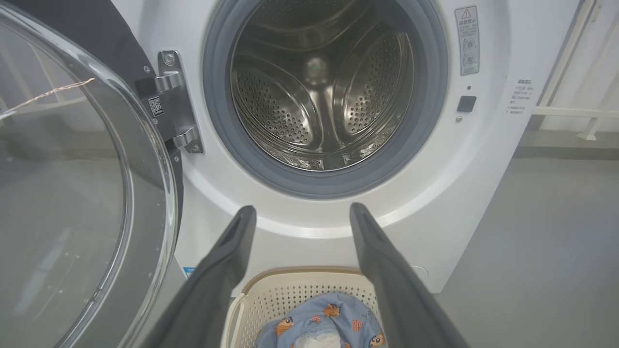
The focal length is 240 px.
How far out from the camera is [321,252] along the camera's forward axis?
17.45 inches

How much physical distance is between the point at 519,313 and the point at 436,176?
42.7 cm

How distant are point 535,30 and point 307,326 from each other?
53.4 cm

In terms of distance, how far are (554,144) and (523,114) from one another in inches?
48.67

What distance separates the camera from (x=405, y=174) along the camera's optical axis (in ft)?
1.229

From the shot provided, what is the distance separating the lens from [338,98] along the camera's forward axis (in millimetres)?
603

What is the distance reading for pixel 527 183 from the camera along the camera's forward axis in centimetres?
94.2

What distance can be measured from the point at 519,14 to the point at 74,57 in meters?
0.405

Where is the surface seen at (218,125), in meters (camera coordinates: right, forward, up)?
(-0.121, 0.326, 0.059)

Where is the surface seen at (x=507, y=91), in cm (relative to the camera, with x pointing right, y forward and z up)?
(25.1, 29.1, 9.7)

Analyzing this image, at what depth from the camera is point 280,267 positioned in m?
0.463

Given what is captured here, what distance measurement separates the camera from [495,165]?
1.137 feet

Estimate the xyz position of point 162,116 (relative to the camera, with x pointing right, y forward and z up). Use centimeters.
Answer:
(-16.4, 27.0, 5.9)

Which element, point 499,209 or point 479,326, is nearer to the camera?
point 479,326

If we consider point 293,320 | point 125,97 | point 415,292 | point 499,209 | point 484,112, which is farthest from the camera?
point 499,209

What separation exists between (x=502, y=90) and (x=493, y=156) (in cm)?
9.7

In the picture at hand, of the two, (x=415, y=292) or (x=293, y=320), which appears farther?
(x=293, y=320)

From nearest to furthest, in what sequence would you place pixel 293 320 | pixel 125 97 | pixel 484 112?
pixel 125 97 < pixel 484 112 < pixel 293 320

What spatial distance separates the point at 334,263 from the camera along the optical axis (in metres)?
0.460

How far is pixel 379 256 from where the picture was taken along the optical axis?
2.98 inches

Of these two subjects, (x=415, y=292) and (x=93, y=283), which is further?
(x=93, y=283)

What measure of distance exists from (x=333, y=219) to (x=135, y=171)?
300 millimetres

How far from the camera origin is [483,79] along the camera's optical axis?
299 mm
